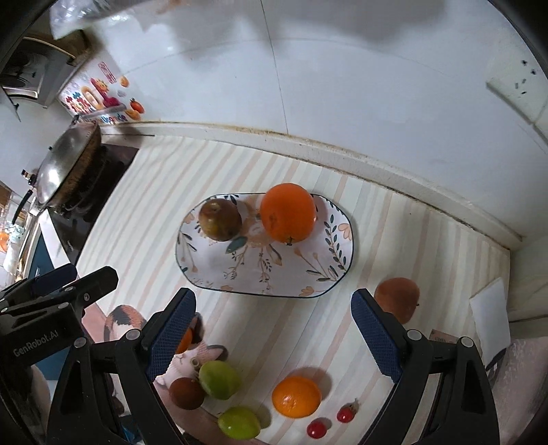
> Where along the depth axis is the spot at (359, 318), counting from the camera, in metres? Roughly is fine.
0.10 metres
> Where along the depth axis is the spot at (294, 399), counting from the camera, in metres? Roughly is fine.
0.20 metres
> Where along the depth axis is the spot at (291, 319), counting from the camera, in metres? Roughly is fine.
0.28 metres
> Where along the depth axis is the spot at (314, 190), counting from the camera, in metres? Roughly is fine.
0.35 metres
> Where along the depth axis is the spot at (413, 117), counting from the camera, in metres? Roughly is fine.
0.20 metres
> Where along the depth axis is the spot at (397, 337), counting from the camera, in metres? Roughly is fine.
0.07 metres
